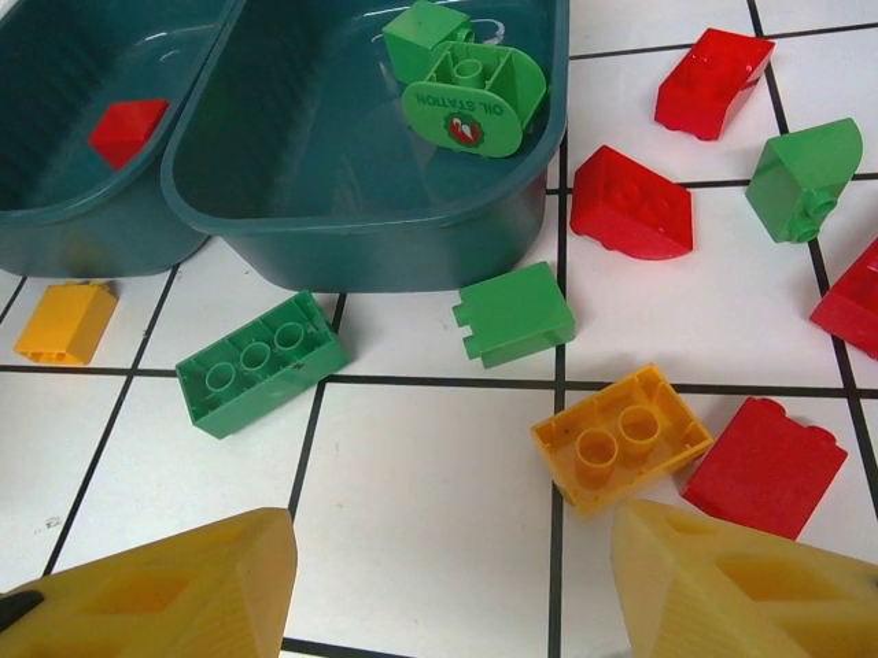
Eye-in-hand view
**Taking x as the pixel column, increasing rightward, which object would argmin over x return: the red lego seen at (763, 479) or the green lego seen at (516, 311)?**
The green lego

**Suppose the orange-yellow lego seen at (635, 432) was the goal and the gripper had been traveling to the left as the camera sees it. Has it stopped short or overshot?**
Overshot

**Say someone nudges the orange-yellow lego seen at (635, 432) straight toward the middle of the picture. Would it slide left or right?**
Left

